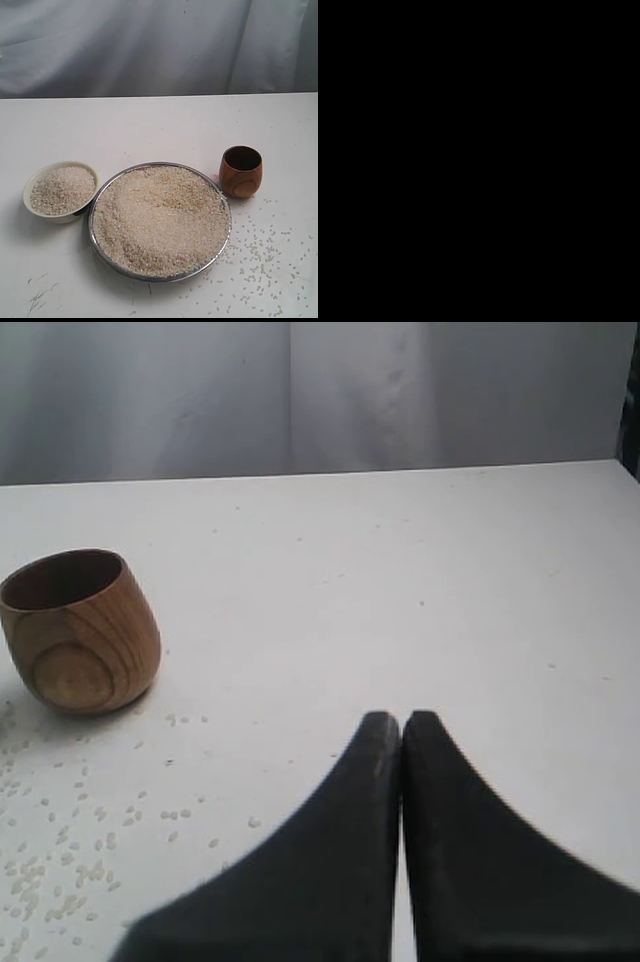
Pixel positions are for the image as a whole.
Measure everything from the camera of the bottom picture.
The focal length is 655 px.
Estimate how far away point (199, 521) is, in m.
0.61
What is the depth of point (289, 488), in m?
0.67
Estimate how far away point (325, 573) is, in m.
0.53
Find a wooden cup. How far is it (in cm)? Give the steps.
Pixel: (81, 631)
Edges: (55, 554), (108, 712)
Span in the image = √((108 − 55)² + (712 − 554)²) = 167 px
Actual span ≈ 9.6 cm
Depth = focal length × actual span ÷ span in the image = 655 × 9.6 ÷ 167 = 37.7 cm
